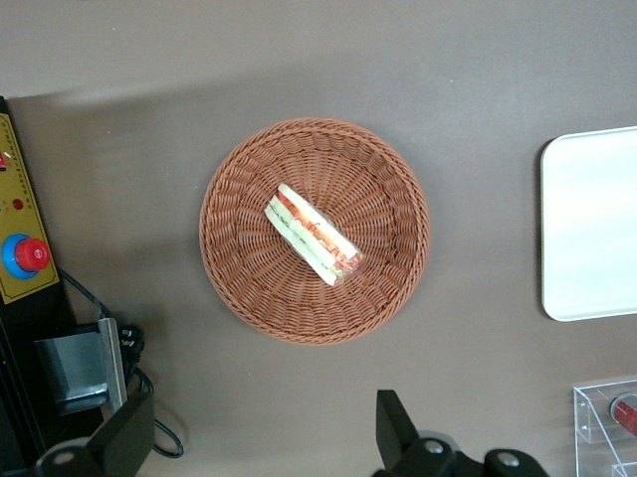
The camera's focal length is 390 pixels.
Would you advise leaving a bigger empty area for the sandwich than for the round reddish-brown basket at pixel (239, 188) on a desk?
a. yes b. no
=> b. no
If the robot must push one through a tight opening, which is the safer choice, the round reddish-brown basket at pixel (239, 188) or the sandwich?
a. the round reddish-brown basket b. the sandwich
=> b. the sandwich
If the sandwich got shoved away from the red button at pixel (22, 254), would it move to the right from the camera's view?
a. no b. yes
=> b. yes
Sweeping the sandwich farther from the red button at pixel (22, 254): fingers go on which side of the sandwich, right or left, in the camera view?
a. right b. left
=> b. left
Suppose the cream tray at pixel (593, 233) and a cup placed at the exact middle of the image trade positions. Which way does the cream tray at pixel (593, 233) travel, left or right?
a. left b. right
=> a. left
